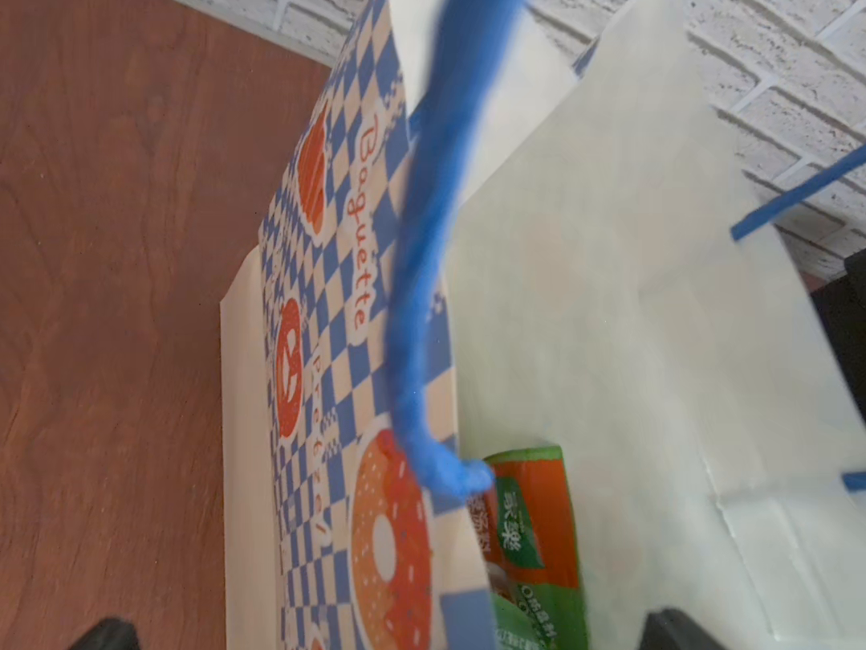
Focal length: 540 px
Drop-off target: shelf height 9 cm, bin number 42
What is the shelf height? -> The shelf height is 9 cm.
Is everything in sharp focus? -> No, the nearest part of the blue handle is blurry while much of the rest is fairly clear.
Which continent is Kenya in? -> Kenya is in Africa.
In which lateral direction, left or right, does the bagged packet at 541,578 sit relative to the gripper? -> right
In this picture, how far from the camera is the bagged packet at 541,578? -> 268 millimetres
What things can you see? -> There is a patterned paper bag with blue handles, an orange and green packet inside it, a brown wooden surface, a white brick-patterned wall and some dark parts at the edges.
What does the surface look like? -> It is a reddish-brown surface with a wood grain look.
